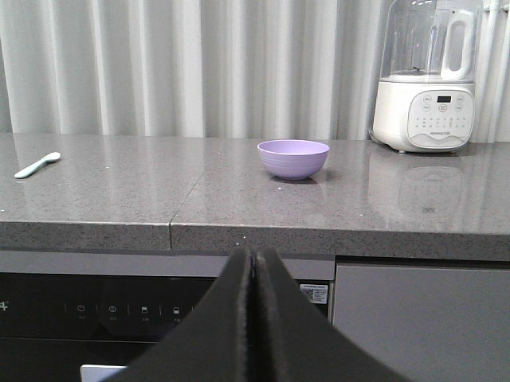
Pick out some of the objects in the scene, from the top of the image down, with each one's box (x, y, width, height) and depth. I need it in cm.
white blender: [371, 0, 112, 152]; 88.9 cm
purple bowl: [257, 140, 72, 40]; 68.8 cm

